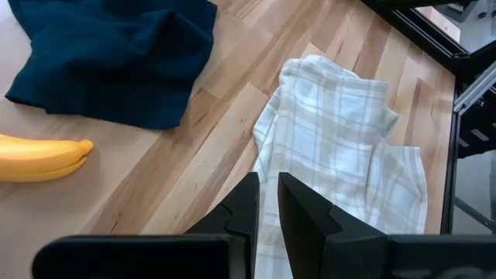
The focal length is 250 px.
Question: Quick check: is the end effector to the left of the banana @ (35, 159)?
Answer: no

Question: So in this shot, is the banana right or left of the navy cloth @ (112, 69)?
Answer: left

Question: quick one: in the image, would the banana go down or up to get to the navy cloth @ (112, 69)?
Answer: up

